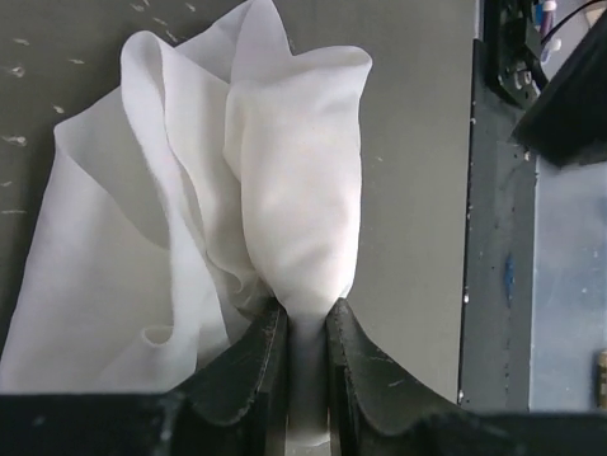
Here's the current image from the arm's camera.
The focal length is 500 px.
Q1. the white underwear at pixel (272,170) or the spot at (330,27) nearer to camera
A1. the white underwear at pixel (272,170)

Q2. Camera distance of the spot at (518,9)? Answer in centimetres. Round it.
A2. 32 centimetres

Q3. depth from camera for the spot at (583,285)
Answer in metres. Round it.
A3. 0.51 metres

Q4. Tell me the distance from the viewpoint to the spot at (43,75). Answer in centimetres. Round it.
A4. 10 centimetres

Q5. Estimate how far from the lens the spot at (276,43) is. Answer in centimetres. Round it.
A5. 15 centimetres

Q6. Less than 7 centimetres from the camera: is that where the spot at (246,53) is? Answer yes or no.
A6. no

